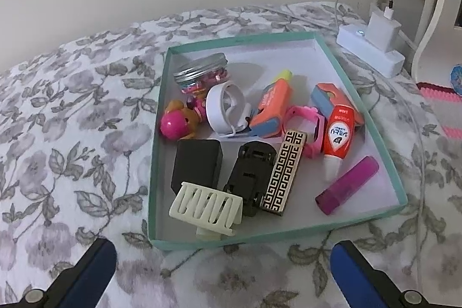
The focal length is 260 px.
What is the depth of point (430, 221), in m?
0.20
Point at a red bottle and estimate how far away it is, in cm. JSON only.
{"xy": [336, 136], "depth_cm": 23.2}
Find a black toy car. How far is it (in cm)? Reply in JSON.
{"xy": [251, 177], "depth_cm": 23.1}
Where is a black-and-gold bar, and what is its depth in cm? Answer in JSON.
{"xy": [283, 178], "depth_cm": 22.6}
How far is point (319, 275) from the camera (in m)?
0.20
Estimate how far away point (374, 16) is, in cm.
29.2
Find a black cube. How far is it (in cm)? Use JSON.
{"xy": [197, 162], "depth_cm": 24.0}
